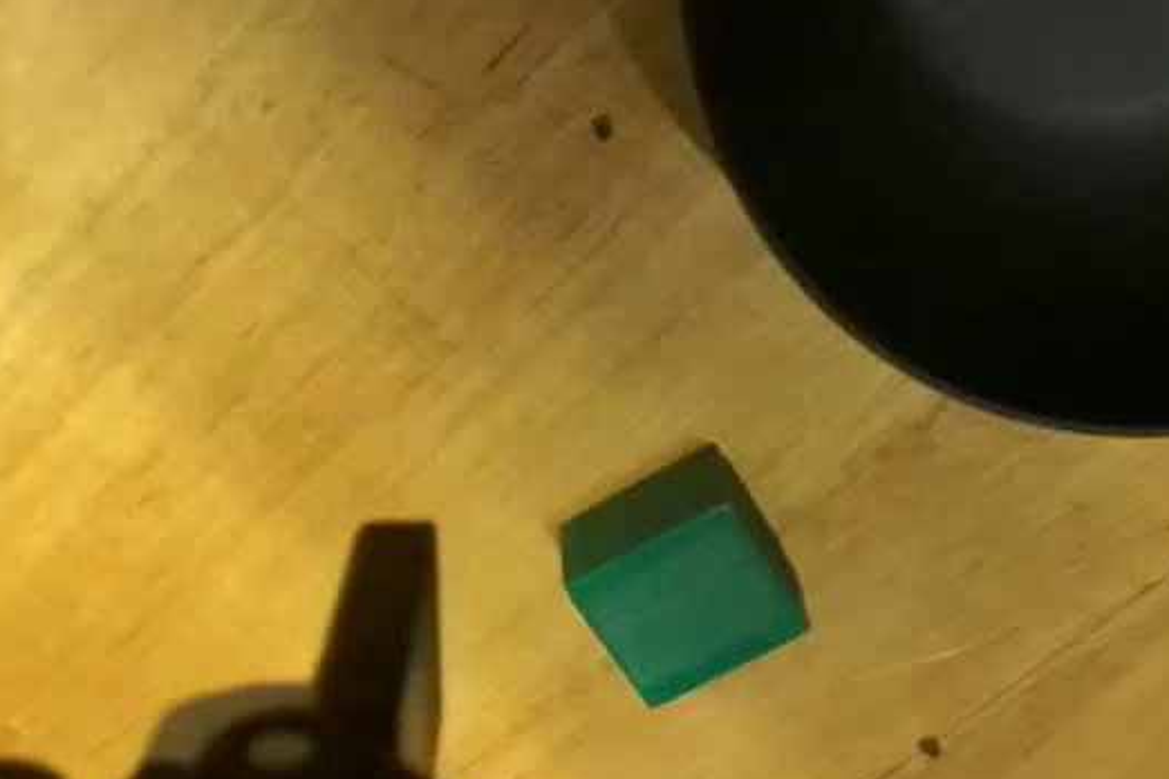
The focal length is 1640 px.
Prompt: I want to know how far the green cube at 672,565 is from the camera. Give it in cm. Digits only.
Response: 36

Prompt: Do you know how wide the green cube at 672,565 is? Give it in cm. Digits only.
Response: 5

